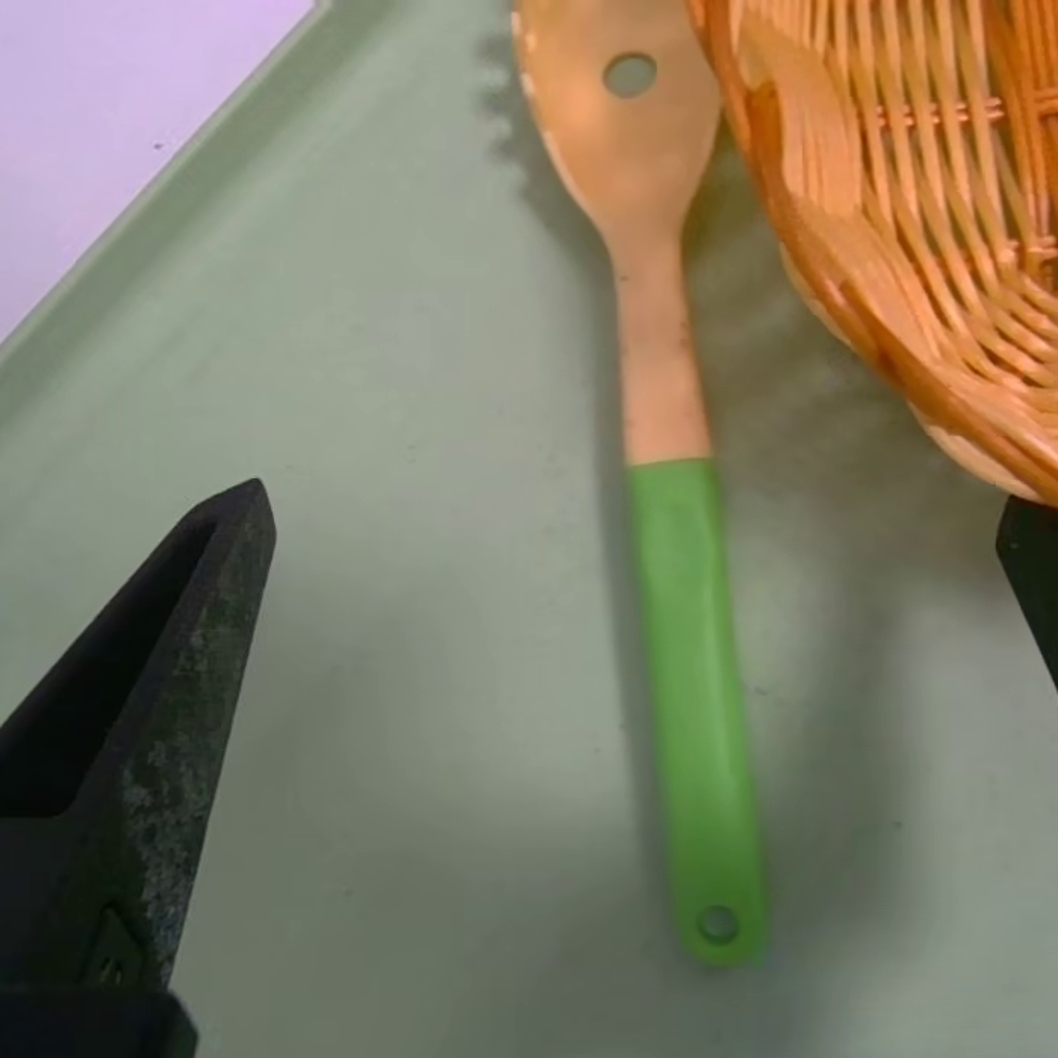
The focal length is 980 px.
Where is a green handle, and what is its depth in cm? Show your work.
Position in the image: (697, 695)
Endpoints: (673, 462), (725, 967)
Size in pixels = √((725 - 673)² + (967 - 462)²) = 508 px
Physical size ≈ 7.7 cm
Depth = focal length · physical size / size in pixels = 980 · 7.7 / 508 = 14.9 cm
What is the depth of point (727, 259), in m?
0.17
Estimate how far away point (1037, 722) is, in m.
0.15
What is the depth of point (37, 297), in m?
0.20
